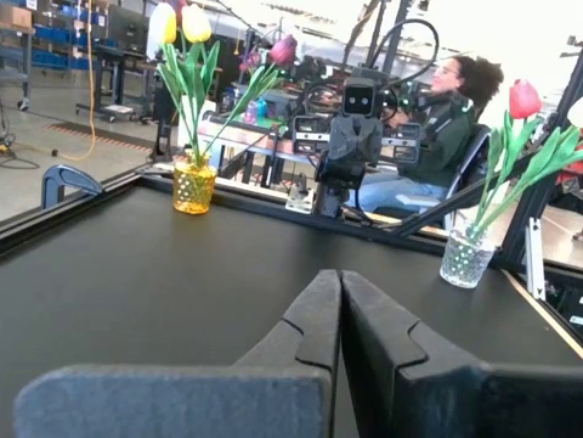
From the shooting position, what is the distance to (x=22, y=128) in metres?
4.236

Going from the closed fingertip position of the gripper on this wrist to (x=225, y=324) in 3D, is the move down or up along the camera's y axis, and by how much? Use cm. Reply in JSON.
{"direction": "down", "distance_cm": 8.8}

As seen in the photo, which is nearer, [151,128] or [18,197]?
[18,197]

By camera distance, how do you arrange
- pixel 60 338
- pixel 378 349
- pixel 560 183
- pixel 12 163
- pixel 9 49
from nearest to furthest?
pixel 378 349
pixel 60 338
pixel 560 183
pixel 12 163
pixel 9 49

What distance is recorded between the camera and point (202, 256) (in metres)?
0.538

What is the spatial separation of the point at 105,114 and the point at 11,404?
221.59 inches

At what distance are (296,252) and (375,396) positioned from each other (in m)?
0.541

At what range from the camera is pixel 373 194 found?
1856 mm

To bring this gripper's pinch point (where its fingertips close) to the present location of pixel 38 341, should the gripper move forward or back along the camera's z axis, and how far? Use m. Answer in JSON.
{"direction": "forward", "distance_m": 0.222}

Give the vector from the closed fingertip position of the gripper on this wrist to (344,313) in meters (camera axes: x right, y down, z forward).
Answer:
(-0.002, 0.001, -0.022)

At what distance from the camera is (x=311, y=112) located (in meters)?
0.638

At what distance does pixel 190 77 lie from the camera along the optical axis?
0.573m

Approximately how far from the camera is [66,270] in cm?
43.6

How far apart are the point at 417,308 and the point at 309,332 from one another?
0.491m

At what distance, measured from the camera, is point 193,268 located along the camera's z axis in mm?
500

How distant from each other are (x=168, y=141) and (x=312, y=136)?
4.175 m

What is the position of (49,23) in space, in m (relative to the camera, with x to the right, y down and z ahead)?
(-2.833, -2.284, 4.694)

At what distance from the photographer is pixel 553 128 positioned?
65.1 centimetres

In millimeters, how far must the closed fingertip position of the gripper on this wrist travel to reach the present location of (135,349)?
294

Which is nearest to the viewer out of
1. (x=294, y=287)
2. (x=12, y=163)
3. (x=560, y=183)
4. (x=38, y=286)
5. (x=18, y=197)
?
(x=38, y=286)

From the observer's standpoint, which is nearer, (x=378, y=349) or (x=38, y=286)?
(x=378, y=349)

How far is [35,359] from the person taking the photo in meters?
0.313

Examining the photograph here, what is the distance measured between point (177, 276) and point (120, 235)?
128mm

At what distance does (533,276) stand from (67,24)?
566.4 centimetres

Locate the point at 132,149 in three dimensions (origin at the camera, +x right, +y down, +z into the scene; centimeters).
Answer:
(-173.3, -76.6, 438.0)

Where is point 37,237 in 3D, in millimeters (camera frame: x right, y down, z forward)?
(-312, 23, 491)

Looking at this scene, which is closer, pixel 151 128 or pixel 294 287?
pixel 294 287
